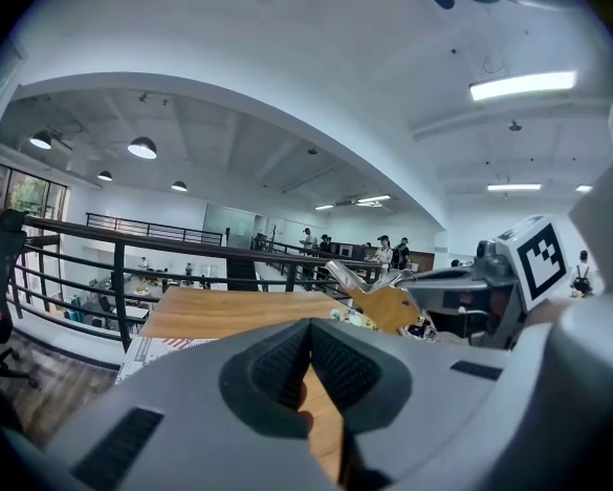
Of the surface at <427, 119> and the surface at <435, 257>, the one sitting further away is the surface at <435, 257>.
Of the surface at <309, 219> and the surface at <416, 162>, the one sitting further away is the surface at <309, 219>.
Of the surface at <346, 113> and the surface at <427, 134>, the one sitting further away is the surface at <427, 134>.
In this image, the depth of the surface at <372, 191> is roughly sixteen feet.
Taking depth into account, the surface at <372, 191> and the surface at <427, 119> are ten feet apart.
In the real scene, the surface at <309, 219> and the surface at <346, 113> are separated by fifteen feet, point to point.
